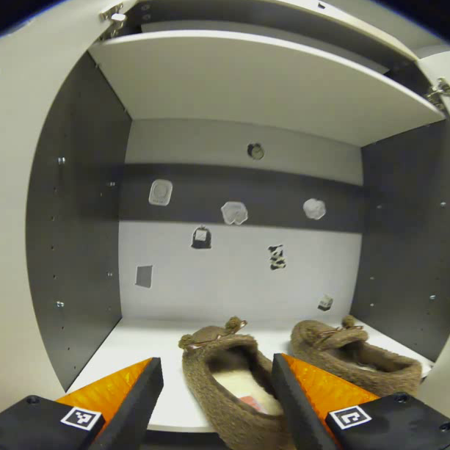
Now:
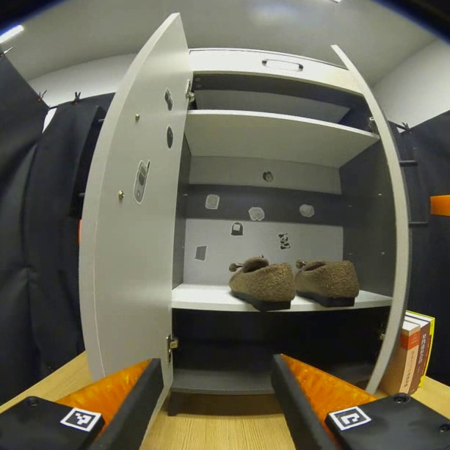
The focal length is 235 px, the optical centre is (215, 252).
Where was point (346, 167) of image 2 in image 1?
[374, 147]
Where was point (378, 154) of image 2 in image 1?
[444, 142]
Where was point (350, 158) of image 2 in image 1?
[386, 136]
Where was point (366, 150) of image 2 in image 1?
[418, 129]
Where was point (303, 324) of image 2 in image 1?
hidden
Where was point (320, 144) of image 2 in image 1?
[350, 108]
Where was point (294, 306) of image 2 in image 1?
hidden
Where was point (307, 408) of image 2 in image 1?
on the gripper
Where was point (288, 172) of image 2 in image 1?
[289, 146]
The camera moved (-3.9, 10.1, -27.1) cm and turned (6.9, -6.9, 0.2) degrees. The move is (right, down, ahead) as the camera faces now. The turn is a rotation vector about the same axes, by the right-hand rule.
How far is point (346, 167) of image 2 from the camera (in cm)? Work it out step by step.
Match in image 1: (374, 147)
Lens distortion: too large to triangulate
Depth by eye ≈ 61.8 cm
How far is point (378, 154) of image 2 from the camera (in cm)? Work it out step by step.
Match in image 1: (444, 142)
Lens distortion: too large to triangulate
Depth by eye ≈ 44.5 cm
